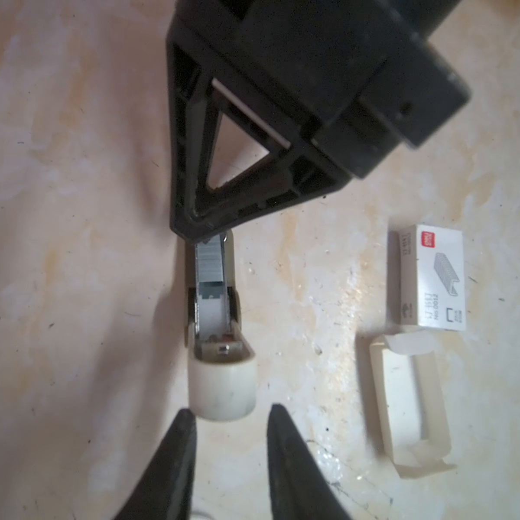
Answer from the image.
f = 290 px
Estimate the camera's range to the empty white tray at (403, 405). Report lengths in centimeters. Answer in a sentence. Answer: The empty white tray at (403, 405) sits 16.6 centimeters from the camera.
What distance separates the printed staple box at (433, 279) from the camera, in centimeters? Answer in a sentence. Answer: From the viewpoint of this photo, the printed staple box at (433, 279) is 16.4 centimeters away.
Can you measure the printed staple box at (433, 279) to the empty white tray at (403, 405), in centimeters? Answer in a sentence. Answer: Measured in 3D, the distance from the printed staple box at (433, 279) to the empty white tray at (403, 405) is 6.9 centimeters.
